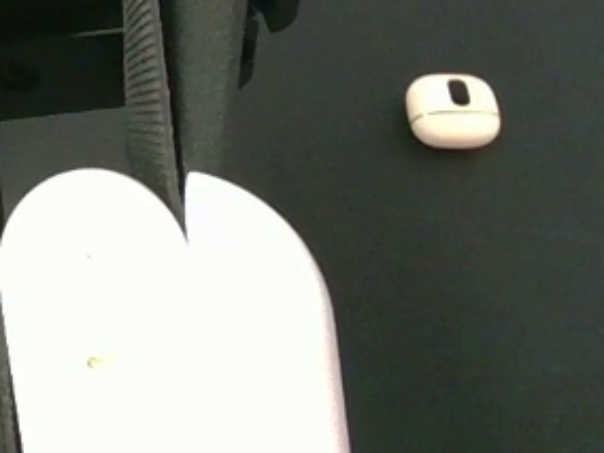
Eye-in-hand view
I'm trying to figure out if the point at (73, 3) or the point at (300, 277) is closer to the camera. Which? the point at (300, 277)
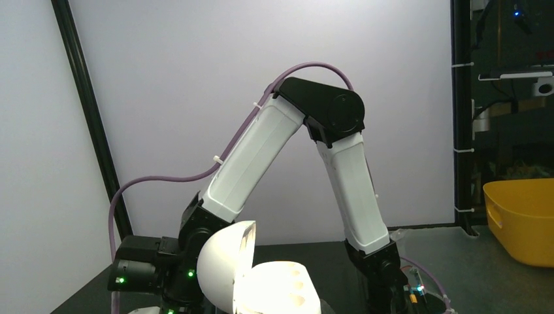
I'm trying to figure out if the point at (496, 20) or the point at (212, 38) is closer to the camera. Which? the point at (496, 20)
